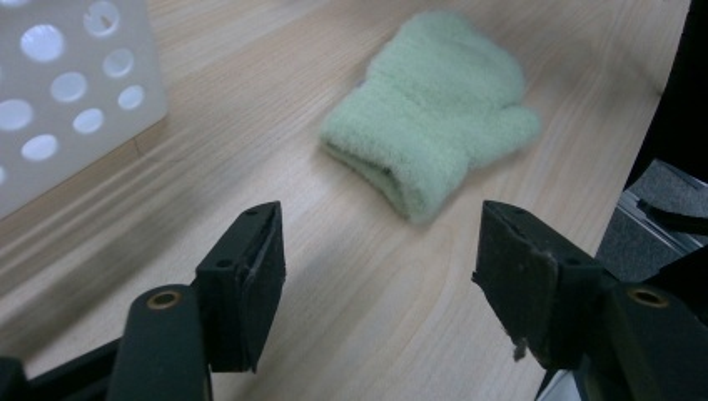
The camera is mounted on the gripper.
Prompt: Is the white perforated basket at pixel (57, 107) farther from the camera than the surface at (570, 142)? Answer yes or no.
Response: no

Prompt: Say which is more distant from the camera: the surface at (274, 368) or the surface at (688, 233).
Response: surface at (688, 233)

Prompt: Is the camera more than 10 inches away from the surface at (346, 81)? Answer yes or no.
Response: no

